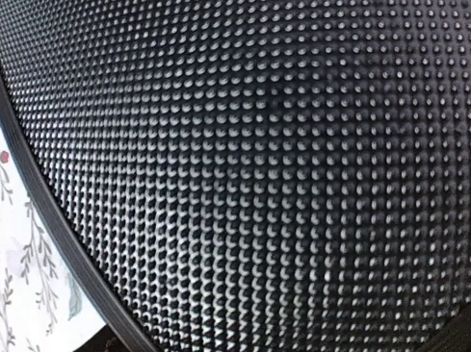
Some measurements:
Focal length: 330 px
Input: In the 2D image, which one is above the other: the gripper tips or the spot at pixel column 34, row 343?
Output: the gripper tips
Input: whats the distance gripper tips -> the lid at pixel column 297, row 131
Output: 2.8 inches
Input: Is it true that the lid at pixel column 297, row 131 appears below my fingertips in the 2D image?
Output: no
